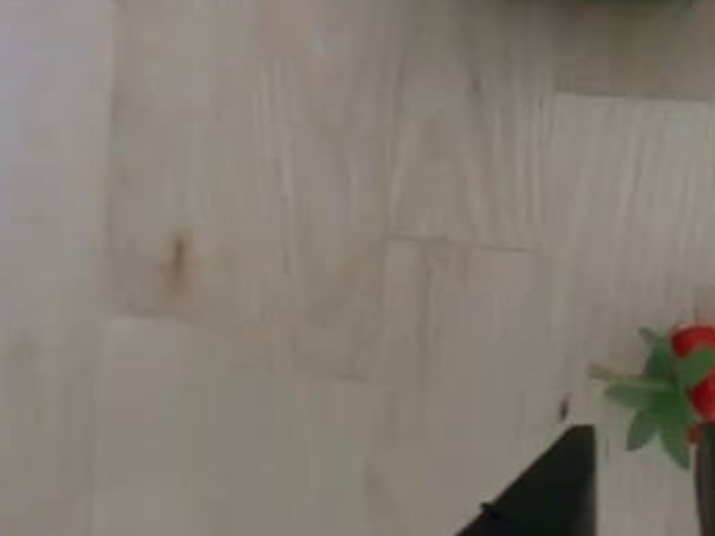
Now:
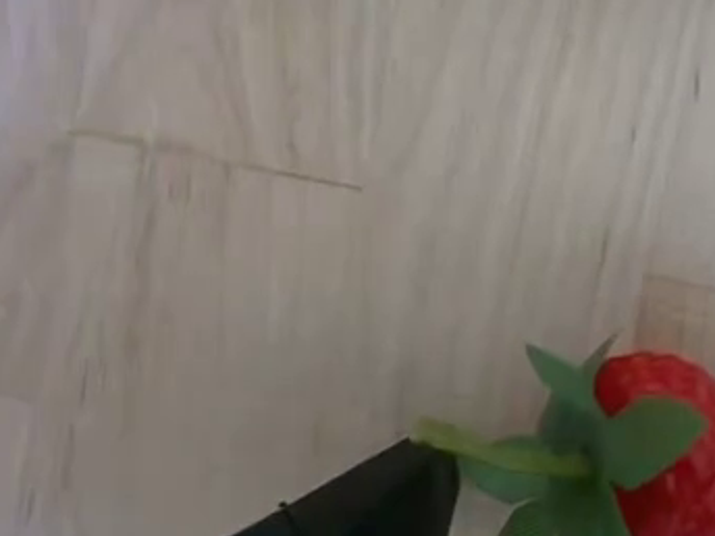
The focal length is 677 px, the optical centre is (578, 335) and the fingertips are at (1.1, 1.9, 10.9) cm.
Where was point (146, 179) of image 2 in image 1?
[424, 260]
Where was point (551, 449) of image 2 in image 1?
[652, 378]
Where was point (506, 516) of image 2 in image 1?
[632, 416]
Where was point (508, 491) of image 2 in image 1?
[631, 402]
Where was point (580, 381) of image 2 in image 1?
[665, 343]
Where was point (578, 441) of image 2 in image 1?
[666, 371]
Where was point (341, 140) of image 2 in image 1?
[525, 228]
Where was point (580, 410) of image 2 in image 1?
[667, 356]
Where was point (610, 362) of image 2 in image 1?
[679, 333]
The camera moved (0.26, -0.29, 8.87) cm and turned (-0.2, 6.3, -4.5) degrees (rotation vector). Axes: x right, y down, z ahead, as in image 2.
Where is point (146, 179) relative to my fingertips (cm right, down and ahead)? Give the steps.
Same point in image 1: (424, 260)
Lens distortion: small
Without the rotation = (424, 260) rotated by (0.2, -6.3, 4.5) degrees = (350, 240)
Shift in x = 350 - 146 = 204 px
Pixels from centre = 350 - 578 = -228 px
Depth = (focal length × move right - pixels from centre × move ahead) / shift = (677 × 0.26 - (-228) × 8.87) / 204 = (176.02 - (-2022.36)) / 204 = 2198.38 / 204 = 10.8 cm
Right of the camera = (x - centre x) × depth / focal length = (146 - 578) × 10.8 / 677 = -6.9 cm
Down from the camera = (y - centre y) × depth / focal length = (179 - 335) × 10.8 / 677 = -2.5 cm
Offset = (right, down, depth) - fingertips = (-6.9, -2.5, 10.8) - (1.1, 1.9, 10.9) = (-8.0, -4.4, -0.1) cm
Between the fingers? no
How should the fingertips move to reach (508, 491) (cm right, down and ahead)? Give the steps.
Same point in image 1: (631, 402)
Lens distortion: small
Without the rotation = (631, 402) rotated by (0.2, -6.3, 4.5) degrees = (551, 400)
Shift in y = 400 - 491 = -91 px
Pixels from centre = 400 - 335 = 65 px
Depth = (focal length × move down - pixels from centre × move ahead) / shift = (677 × (-0.29) - 65 × 8.87) / (-91) = (-196.33 - 576.55) / (-91) = -772.88 / (-91) = 8.5 cm
Right of the camera = (x - centre x) × depth / focal length = (508 - 578) × 8.5 / 677 = -0.9 cm
Down from the camera = (y - centre y) × depth / focal length = (491 - 335) × 8.5 / 677 = 2.0 cm
Offset = (right, down, depth) - fingertips = (-0.9, 2.0, 8.5) - (1.1, 1.9, 10.9) = (-2.0, 0.1, -2.4) cm
Between the fingers? yes
